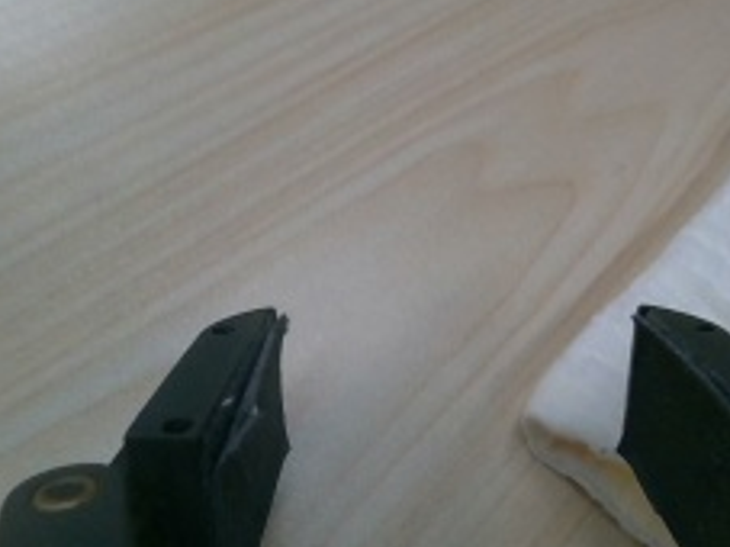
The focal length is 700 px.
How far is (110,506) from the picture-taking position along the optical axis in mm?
64

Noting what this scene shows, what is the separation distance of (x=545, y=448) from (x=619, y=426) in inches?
0.74

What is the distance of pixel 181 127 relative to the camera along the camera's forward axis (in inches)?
5.89

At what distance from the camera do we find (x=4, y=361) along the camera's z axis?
119 mm

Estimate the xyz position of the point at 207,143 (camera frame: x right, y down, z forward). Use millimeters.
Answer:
(-33, -27, 149)

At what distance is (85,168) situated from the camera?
14.0 cm

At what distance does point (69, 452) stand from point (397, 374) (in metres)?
0.058

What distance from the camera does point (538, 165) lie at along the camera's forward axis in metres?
0.163

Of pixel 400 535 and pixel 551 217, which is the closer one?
pixel 400 535

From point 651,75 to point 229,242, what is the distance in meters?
0.123

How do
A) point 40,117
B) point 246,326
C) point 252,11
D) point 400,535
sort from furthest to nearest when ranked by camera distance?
point 252,11 → point 40,117 → point 400,535 → point 246,326

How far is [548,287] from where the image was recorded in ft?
0.480

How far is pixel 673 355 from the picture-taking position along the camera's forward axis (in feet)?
0.272

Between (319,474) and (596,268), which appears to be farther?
(596,268)

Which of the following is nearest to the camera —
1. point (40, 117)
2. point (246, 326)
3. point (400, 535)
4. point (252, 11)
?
point (246, 326)

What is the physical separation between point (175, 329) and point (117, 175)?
0.036 meters

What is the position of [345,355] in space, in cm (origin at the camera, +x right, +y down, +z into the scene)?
(-0.3, 1.5, 13.1)

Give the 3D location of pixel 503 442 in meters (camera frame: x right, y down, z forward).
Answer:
(0.026, 0.032, 0.128)

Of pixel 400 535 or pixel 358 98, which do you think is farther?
pixel 358 98

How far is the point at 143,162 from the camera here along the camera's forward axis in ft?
0.470

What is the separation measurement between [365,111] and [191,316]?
0.209ft

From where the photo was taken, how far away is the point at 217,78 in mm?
158

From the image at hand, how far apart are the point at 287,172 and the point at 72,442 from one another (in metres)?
0.068
